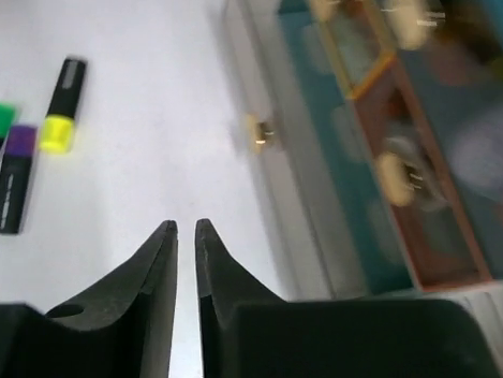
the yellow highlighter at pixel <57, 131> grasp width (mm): 26
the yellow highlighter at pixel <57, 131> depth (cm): 41.0
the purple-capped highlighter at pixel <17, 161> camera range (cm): 39.7
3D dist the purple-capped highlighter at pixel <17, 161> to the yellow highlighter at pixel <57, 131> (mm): 46
